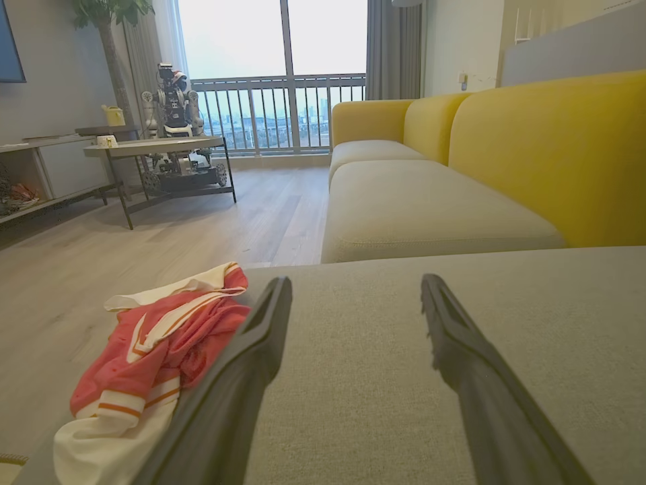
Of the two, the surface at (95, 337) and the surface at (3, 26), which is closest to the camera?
surface at (95, 337)
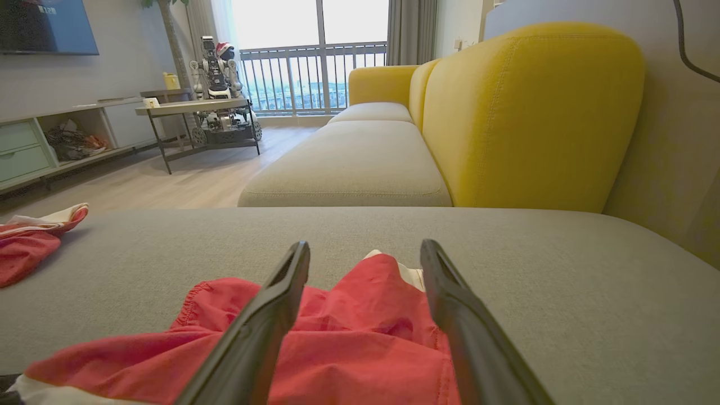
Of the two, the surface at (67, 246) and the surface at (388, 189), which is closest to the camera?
surface at (67, 246)
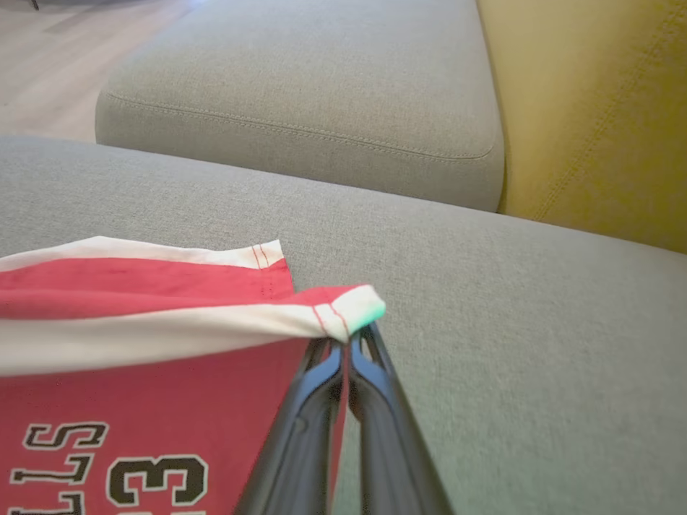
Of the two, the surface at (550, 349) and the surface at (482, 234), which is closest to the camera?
surface at (550, 349)
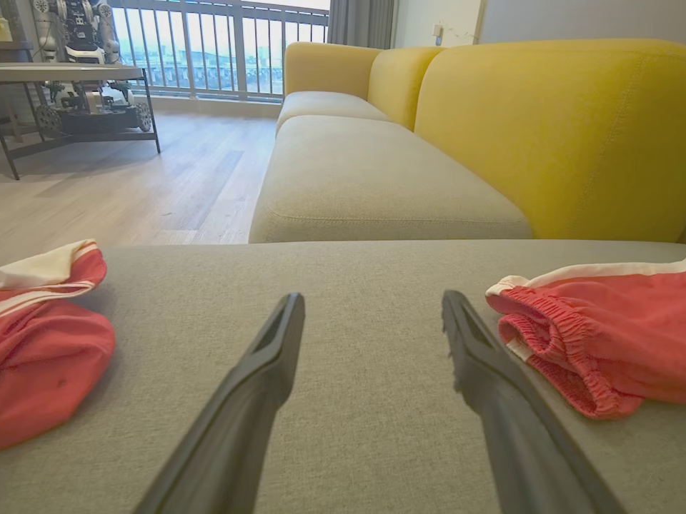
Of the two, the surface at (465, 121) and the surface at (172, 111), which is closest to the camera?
surface at (465, 121)
